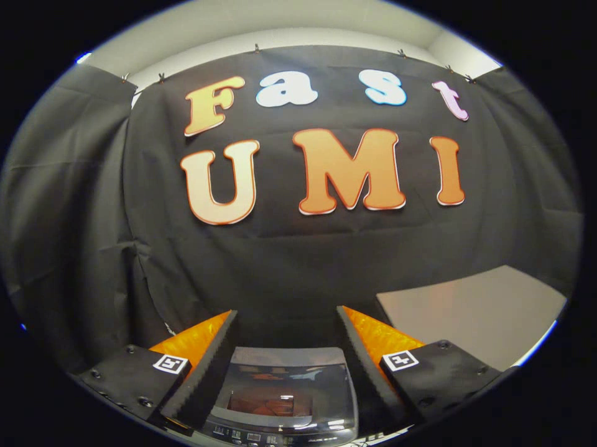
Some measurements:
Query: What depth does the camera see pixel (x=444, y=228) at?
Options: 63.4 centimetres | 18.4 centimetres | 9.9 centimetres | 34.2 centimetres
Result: 63.4 centimetres
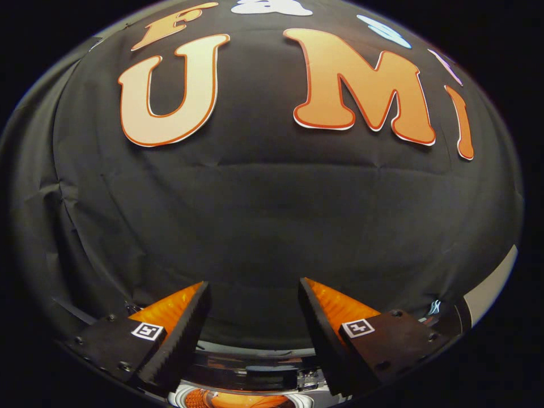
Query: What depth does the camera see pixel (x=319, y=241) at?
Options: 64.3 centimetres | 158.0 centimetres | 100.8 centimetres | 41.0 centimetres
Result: 41.0 centimetres
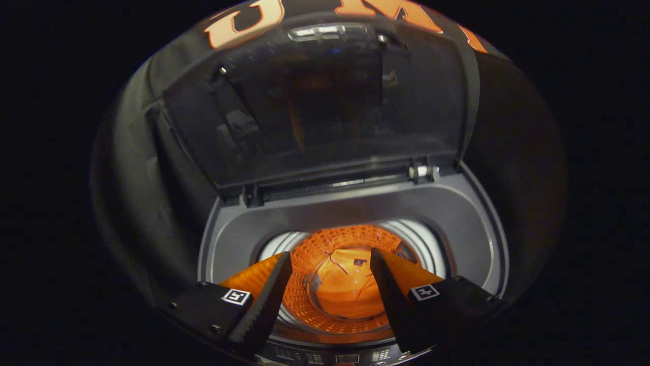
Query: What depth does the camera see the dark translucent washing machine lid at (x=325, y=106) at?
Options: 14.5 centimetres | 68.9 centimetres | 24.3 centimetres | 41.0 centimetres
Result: 14.5 centimetres
